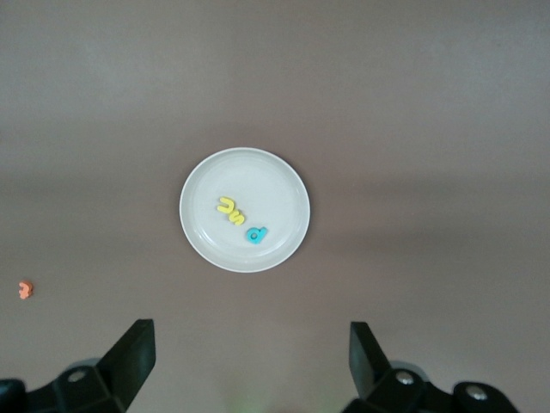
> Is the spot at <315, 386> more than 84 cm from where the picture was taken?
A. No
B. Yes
A. No
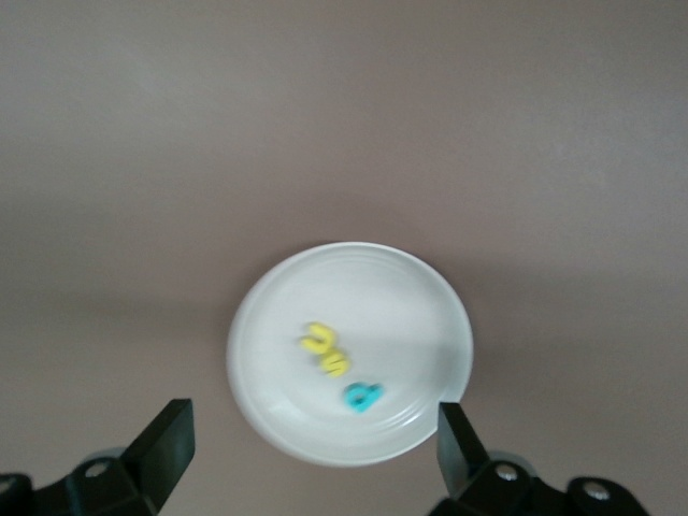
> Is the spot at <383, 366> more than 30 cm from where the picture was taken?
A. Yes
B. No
A. Yes
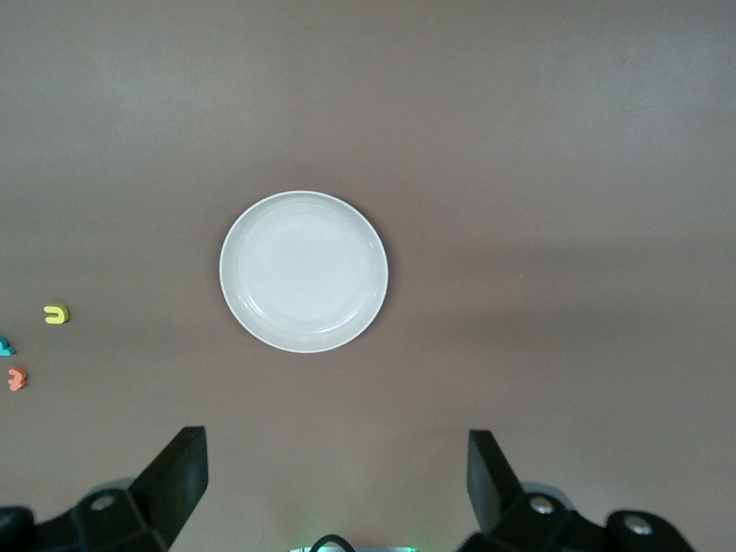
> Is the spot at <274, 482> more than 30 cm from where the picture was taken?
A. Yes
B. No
A. Yes
